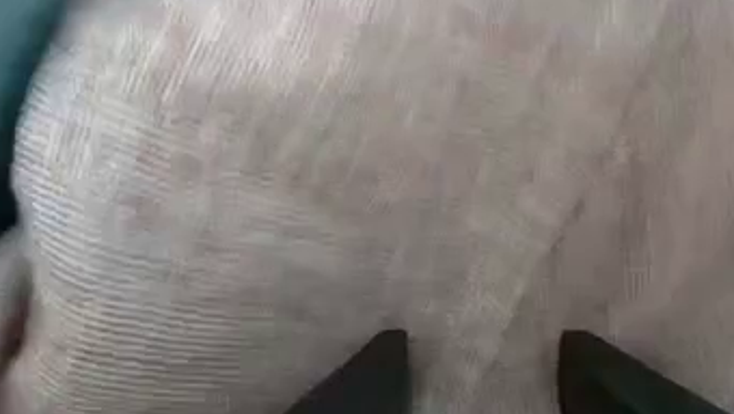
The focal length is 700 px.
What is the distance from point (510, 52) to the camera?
98mm

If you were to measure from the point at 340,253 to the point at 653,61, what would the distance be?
0.054 metres

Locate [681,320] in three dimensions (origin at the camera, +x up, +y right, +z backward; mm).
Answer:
(-18, 49, -105)

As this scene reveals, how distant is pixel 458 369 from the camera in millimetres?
108

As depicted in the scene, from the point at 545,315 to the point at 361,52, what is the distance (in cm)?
4.9

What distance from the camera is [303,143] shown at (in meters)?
0.096

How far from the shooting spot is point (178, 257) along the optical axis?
97 mm

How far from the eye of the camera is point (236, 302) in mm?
101

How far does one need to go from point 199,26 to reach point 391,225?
3.7 cm

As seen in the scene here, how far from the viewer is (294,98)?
0.094 m

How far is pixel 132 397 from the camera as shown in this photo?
0.332ft

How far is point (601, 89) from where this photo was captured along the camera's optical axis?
0.331 feet

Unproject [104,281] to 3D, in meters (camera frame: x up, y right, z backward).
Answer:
(-0.010, -0.035, -0.097)

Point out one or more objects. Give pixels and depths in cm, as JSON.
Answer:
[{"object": "pink cloth", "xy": [478, 380], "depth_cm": 10.8}]
